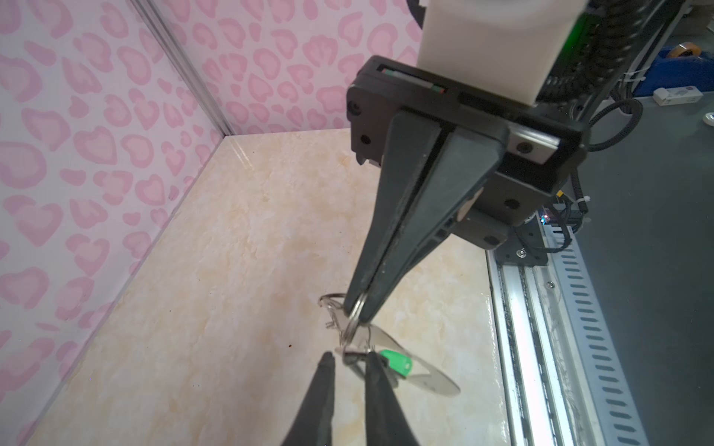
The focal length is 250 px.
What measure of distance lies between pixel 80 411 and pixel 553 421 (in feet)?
2.27

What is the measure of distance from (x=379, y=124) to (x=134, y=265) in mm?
692

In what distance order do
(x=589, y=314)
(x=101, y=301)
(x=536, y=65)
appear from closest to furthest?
1. (x=536, y=65)
2. (x=589, y=314)
3. (x=101, y=301)

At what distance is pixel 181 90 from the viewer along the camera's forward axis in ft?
2.23

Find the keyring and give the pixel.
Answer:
[421, 376]

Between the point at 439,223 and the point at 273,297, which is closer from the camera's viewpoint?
the point at 439,223

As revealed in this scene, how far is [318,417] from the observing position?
6.4 cm

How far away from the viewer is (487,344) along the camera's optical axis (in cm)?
34.5

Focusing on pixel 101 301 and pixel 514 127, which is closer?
pixel 514 127

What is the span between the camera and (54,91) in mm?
446

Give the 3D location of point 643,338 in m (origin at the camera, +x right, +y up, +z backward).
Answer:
(0.373, -0.135, -0.313)

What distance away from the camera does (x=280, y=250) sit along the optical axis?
1.652 feet

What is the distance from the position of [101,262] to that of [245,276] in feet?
1.03

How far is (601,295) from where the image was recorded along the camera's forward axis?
34.8 centimetres

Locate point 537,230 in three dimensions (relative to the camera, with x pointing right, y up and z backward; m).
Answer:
(0.313, -0.011, -0.410)

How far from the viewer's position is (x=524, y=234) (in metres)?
0.41

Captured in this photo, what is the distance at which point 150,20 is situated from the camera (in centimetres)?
58.4

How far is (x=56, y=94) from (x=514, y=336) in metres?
0.85
